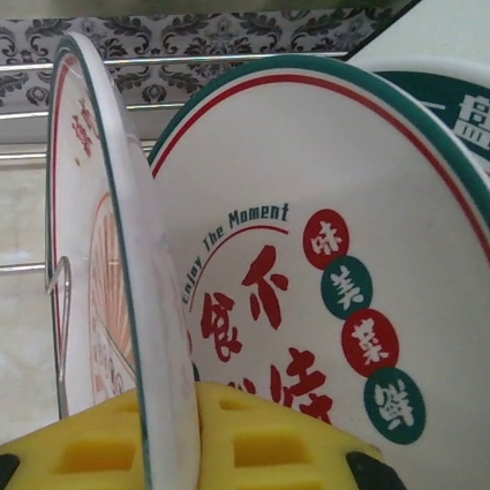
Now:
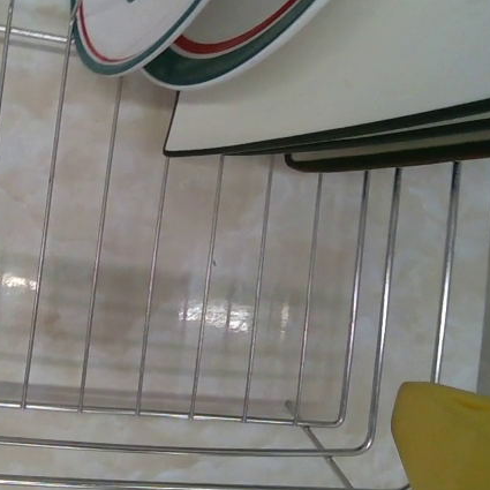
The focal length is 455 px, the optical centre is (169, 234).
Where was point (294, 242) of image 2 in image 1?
out of view
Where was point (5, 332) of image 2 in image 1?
out of view
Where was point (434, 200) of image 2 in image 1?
out of view
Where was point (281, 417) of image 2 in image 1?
out of view
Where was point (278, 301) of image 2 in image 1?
out of view
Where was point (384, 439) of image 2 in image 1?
out of view
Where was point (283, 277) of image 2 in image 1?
out of view
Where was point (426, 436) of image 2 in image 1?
on the gripper
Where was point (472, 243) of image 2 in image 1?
out of view
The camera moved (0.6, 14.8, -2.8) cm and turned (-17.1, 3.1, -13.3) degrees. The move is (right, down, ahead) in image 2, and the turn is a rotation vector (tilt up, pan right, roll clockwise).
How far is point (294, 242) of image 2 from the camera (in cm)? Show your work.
Same point in image 1: out of view, so can't triangulate
Depth by eye ≈ 28.3 cm
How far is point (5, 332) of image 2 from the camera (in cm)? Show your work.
Same point in image 1: out of view, so can't triangulate
Depth by eye ≈ 25.7 cm
